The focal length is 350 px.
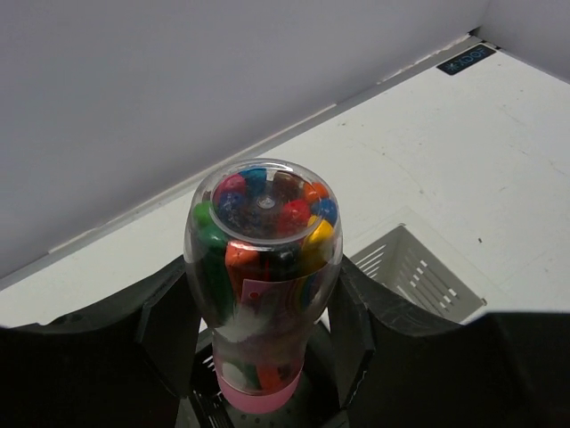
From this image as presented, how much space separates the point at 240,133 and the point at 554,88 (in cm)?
47.0

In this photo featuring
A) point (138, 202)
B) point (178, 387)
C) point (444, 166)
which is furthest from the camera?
point (138, 202)

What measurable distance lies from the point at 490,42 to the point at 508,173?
0.346 meters

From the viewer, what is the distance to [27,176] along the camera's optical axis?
37.4cm

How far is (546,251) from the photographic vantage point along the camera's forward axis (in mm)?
372

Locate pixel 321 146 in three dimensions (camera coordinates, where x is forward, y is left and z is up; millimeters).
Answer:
(489, -60, 99)

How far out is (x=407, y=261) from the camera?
0.900 ft

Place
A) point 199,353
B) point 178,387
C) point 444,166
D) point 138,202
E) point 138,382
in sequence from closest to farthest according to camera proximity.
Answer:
point 138,382 < point 178,387 < point 199,353 < point 444,166 < point 138,202

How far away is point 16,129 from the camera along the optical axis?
337 mm

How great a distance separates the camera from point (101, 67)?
0.340 metres

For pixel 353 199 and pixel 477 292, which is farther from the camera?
pixel 353 199

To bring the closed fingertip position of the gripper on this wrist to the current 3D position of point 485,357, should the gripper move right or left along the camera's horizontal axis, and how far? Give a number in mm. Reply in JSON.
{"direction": "right", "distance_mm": 29}

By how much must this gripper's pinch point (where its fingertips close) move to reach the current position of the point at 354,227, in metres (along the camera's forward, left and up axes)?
(0.260, -0.095, 0.005)

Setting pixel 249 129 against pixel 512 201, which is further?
pixel 249 129

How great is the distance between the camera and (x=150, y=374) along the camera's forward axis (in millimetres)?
85

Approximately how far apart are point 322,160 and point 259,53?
0.513 ft

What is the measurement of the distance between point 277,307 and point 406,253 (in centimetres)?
19.3

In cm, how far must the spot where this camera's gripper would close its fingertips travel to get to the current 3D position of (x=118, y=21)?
29.9

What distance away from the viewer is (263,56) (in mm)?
431

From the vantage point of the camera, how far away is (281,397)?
15.5 centimetres

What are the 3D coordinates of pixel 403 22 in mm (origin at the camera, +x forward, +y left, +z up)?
(523, -189, 294)

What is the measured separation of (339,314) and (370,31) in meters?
0.502

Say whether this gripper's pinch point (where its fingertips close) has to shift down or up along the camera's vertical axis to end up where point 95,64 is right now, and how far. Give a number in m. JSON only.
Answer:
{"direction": "up", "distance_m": 0.165}

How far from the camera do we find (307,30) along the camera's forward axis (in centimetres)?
44.1

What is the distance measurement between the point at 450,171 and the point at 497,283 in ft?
0.505

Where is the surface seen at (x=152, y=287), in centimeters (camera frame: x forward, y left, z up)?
(9.9, 3.5, -2.0)

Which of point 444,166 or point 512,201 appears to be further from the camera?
point 444,166
